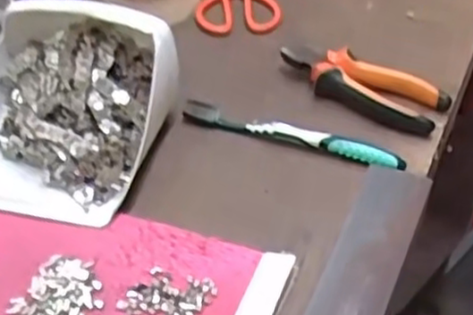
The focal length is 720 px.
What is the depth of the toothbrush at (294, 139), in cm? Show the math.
Edge pixels: (183, 110), (405, 163)
Real size across the view: about 18.6 cm
Size in pixels = sqrt((405 - 183)^2 + (163 - 110)^2) = 228 px
Distance from the camera = focal length * real size / size in pixels = 720 * 18.6 / 228 = 58.7 cm
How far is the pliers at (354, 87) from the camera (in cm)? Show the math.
Edge pixels: (281, 48), (445, 111)
Real size across the view: about 15.1 cm
Size in pixels = sqrt((445 - 281)^2 + (111 - 48)^2) = 176 px
Distance from the camera = focal length * real size / size in pixels = 720 * 15.1 / 176 = 61.8 cm
